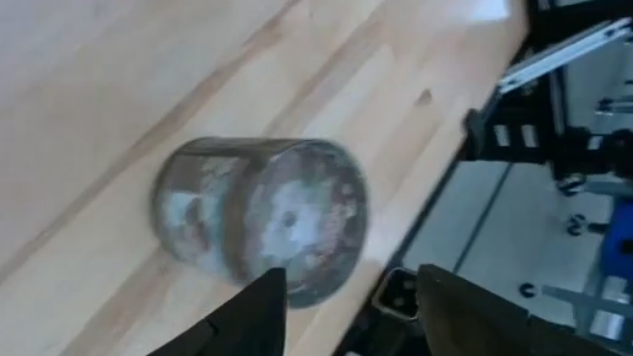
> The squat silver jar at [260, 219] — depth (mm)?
about 155 millimeters
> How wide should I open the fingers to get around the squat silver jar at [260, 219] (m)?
about 0.062 meters
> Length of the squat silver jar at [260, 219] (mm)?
about 110 millimeters
